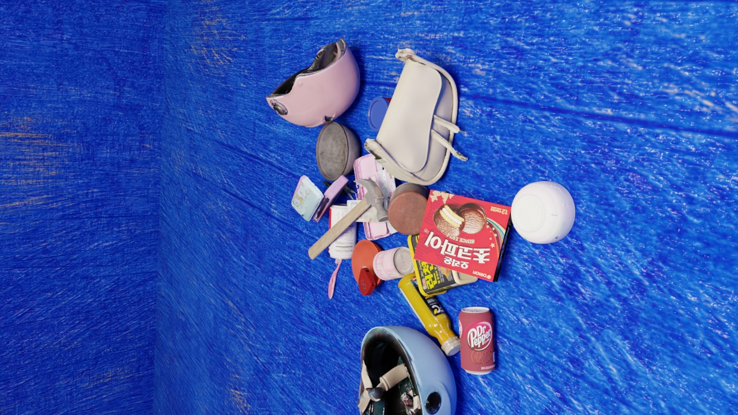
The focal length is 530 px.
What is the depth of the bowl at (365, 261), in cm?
126.8
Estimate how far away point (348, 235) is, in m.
1.297
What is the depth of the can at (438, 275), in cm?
104.5
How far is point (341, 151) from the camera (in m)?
1.291
